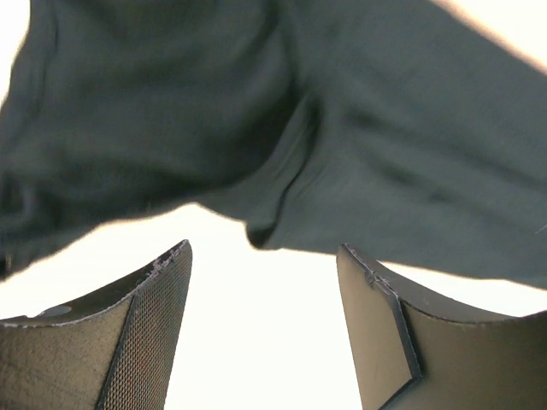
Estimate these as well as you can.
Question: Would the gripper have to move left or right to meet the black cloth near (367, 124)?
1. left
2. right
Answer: 2.

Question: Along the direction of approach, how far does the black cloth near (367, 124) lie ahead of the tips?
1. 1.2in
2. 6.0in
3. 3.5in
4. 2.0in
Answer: 3.

